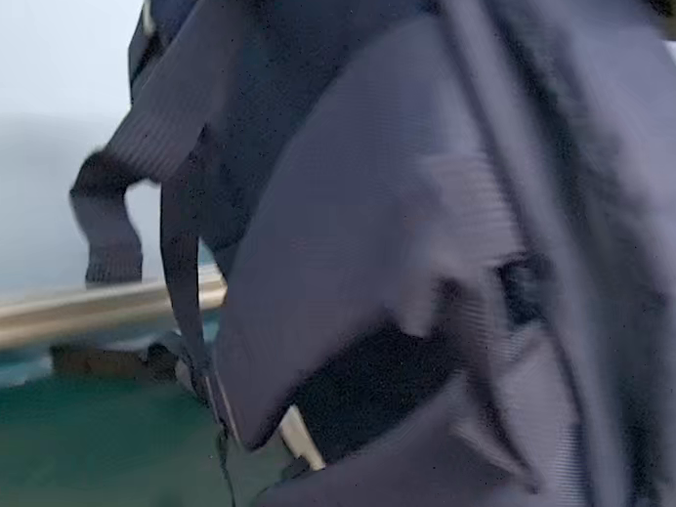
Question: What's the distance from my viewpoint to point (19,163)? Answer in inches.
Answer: ~25.5 inches.

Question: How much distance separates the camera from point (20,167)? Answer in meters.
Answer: ~0.650 meters.

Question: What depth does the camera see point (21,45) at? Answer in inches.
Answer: ~24.2 inches.

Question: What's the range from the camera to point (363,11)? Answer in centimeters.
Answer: ~21.7 centimeters.

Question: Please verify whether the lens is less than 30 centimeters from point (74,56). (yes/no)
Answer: No.

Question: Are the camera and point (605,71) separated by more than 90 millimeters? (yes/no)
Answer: Yes.

